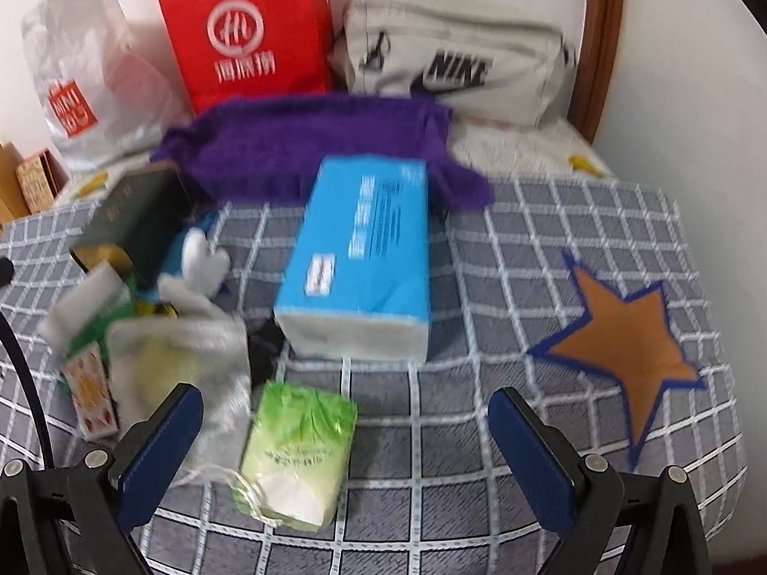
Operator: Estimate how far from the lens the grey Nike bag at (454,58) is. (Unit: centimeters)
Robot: around 36.3 cm
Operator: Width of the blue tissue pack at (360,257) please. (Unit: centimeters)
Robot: around 8.6 cm
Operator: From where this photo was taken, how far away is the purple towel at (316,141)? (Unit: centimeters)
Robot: around 39.6 cm
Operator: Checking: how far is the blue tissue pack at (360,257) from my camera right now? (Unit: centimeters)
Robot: around 20.1 cm
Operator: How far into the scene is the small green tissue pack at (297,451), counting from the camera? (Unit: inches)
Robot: around 6.5 in
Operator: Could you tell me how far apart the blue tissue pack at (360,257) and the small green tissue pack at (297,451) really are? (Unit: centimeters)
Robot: around 11.6 cm
